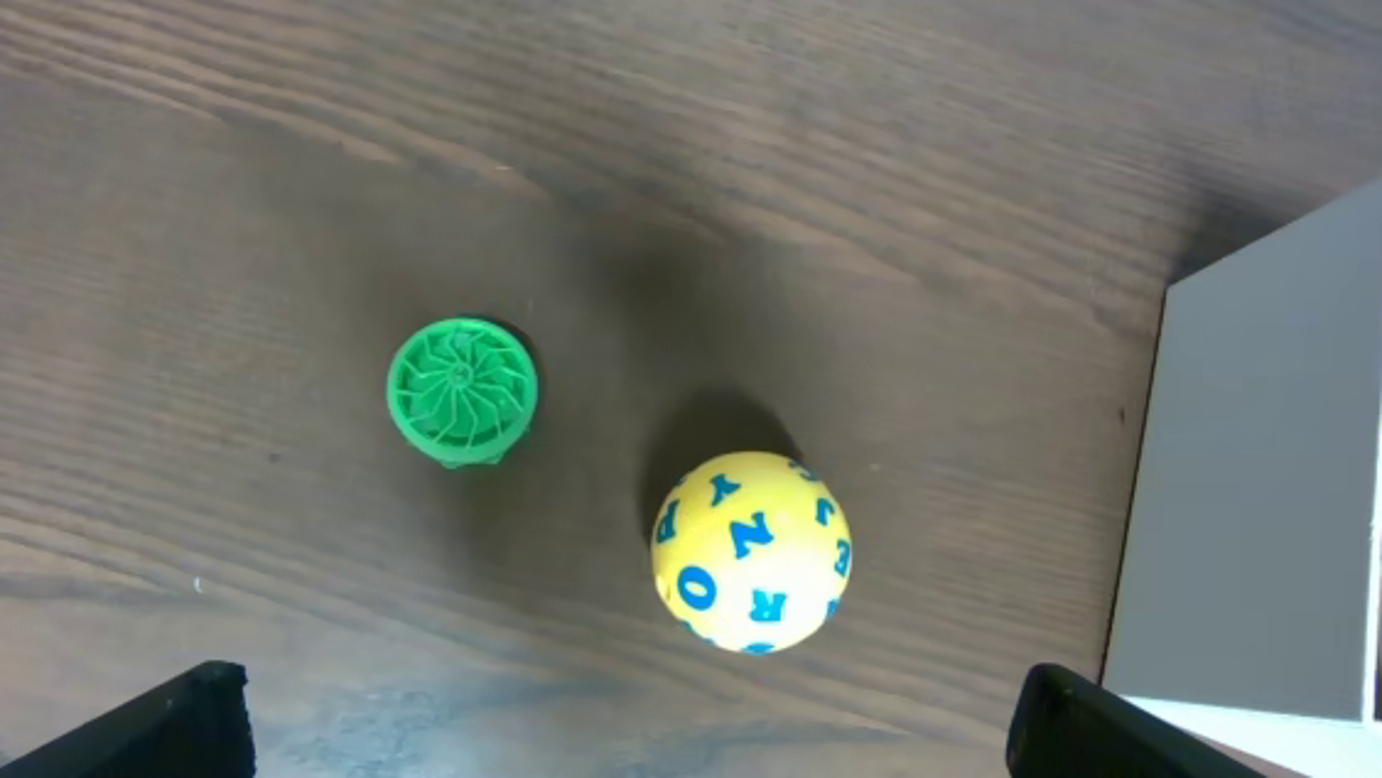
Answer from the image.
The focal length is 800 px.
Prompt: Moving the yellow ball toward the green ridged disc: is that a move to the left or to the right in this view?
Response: left

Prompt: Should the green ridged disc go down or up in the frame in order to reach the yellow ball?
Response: down

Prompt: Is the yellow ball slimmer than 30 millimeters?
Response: no

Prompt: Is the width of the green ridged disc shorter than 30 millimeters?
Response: no

